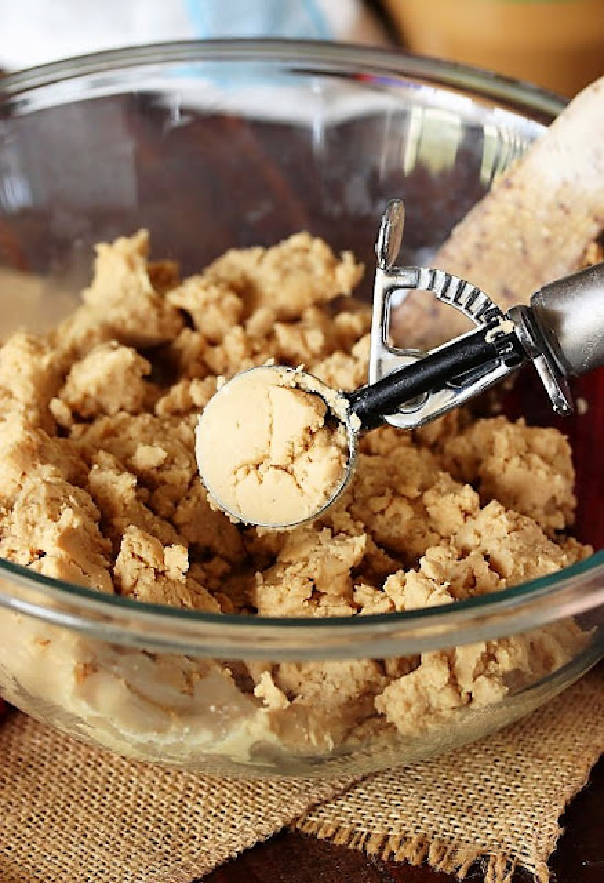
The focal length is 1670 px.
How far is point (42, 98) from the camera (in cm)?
52.3
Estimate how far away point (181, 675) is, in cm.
37.7
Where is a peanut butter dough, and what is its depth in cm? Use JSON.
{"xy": [270, 449], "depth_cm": 41.1}
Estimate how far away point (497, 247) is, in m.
0.485
